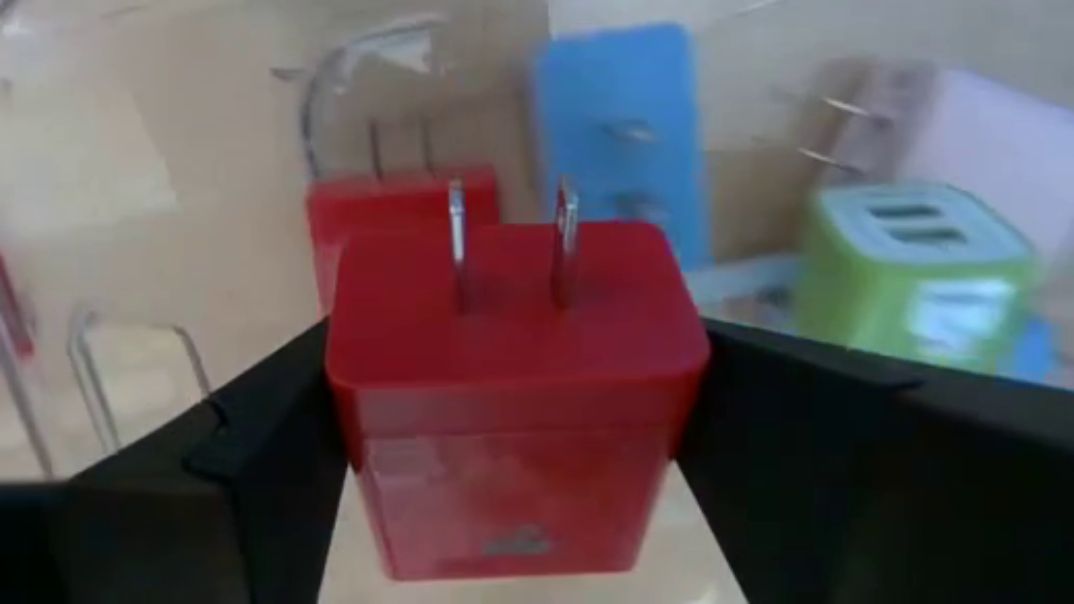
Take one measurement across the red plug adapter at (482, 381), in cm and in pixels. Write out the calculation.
Real size ≈ 4.2 cm
Edges: (330, 381), (698, 381)
Size in the image = 698 - 330 = 368 px
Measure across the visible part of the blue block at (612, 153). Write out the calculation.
Real size ≈ 2.8 cm
Edges: (543, 162), (699, 144)
Size in the image = sqrt((699 - 543)^2 + (162 - 144)^2) = 157 px
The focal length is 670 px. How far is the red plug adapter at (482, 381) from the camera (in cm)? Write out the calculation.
Distance = focal length * real size / size in the image = 670 * 4.2 / 368 = 7.6 cm
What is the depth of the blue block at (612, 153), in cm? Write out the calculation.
Distance = focal length * real size / size in the image = 670 * 2.8 / 157 = 11.9 cm
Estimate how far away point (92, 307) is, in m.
0.200
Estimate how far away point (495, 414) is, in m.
0.077
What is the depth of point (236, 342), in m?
0.201
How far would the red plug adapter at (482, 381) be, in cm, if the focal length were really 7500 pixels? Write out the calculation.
Distance = focal length * real size / size in the image = 7500 * 4.2 / 368 = 85.6 cm
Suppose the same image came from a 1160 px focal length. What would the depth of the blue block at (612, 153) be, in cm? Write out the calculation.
Distance = focal length * real size / size in the image = 1160 * 2.8 / 157 = 20.7 cm
